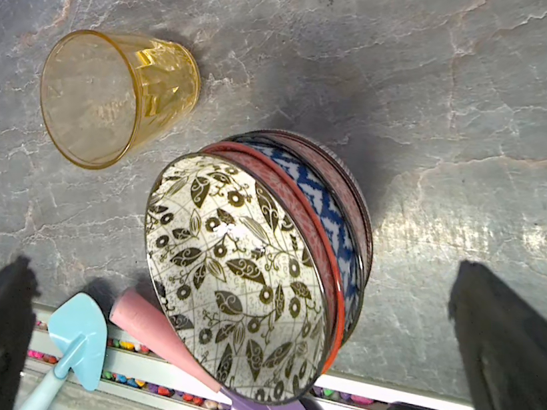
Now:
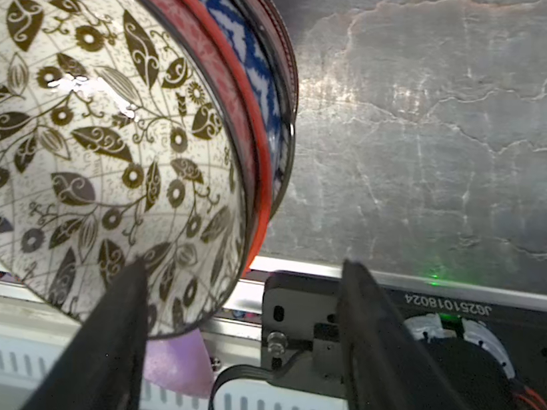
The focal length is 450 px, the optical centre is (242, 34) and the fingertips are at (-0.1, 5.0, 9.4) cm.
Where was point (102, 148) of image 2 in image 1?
[246, 274]
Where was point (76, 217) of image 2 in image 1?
[231, 323]
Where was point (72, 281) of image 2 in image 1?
[230, 365]
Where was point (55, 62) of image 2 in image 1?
[216, 214]
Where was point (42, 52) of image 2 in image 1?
[208, 208]
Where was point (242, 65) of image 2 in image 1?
[319, 216]
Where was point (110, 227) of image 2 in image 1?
[253, 331]
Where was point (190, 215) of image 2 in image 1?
[304, 323]
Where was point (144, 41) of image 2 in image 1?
[268, 199]
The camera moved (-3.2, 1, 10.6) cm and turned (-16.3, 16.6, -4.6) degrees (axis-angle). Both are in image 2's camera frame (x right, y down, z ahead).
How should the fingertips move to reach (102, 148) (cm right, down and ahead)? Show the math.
In image 1: (246, 274)
Lens distortion: small, but non-square pixels can throw off triangulation
Estimated depth ≈ 17.9 cm
Right of the camera ≈ -5.6 cm
Down from the camera ≈ 4.3 cm
From the fingertips = (right, down, depth) - fingertips = (-5.6, 4.3, 17.9) - (-0.1, 5.0, 9.4) = (-5.5, -0.7, 8.5) cm
Between the fingers? no
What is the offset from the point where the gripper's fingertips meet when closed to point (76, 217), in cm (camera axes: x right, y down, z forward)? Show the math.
In image 1: (231, 323)
Lens distortion: small, but non-square pixels can throw off triangulation
Estimated depth ≈ 16.9 cm
Right of the camera ≈ -6.2 cm
Down from the camera ≈ 6.5 cm
From the fingertips = (right, down, depth) - fingertips = (-6.2, 6.5, 16.9) - (-0.1, 5.0, 9.4) = (-6.1, 1.5, 7.5) cm
Between the fingers? no
